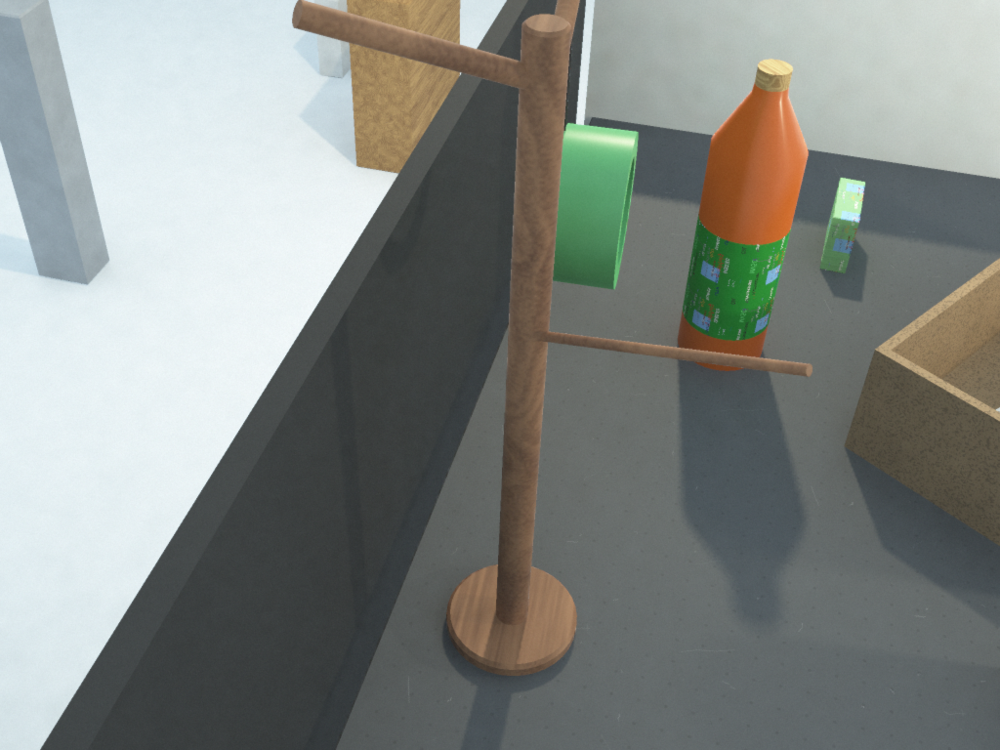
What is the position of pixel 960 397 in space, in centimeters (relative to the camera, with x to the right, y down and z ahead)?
(38.7, 1.9, 96.9)

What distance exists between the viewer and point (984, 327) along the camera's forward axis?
1178mm

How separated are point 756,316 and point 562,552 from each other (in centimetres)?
32.2

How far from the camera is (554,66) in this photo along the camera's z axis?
597 mm

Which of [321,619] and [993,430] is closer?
[321,619]

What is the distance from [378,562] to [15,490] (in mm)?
1538

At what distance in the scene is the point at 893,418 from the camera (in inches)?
40.66

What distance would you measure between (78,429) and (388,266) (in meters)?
1.75

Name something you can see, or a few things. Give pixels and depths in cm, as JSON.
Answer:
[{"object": "bottle", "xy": [744, 221], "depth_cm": 105.3}]

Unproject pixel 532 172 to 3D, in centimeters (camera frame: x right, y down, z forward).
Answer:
(1.8, -11.2, 63.9)

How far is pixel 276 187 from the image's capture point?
10.150 ft

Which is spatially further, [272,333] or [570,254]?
[272,333]

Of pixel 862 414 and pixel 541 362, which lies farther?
pixel 862 414

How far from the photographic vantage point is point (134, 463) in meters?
2.31

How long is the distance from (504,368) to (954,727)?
0.52 meters

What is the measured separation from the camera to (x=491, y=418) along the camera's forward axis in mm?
1108

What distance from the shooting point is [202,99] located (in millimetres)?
3446

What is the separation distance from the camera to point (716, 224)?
3.516 feet
